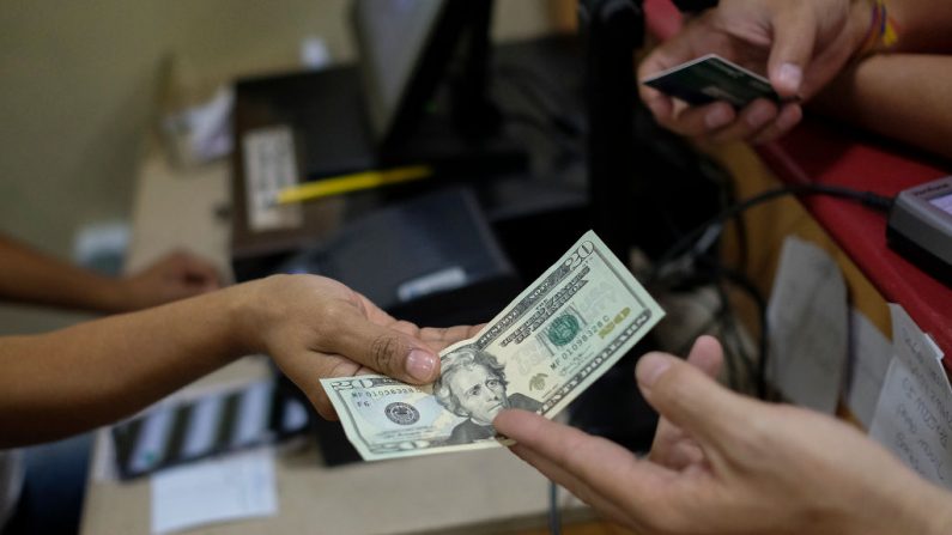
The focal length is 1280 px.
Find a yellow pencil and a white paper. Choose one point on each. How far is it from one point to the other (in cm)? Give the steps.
Yellow pencil: at (351, 183), depth: about 123.4 cm
White paper: at (807, 327), depth: about 97.3 cm
Gap in the image plane: about 39.4 cm
Depth gap = 123.4 - 97.3 = 26.1 cm
Total distance = sqrt(gap in the image plane^2 + depth gap^2) = sqrt(39.4^2 + 26.1^2) = 47.3 cm
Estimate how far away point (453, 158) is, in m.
1.20
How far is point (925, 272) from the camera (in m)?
0.80
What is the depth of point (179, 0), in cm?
161.6
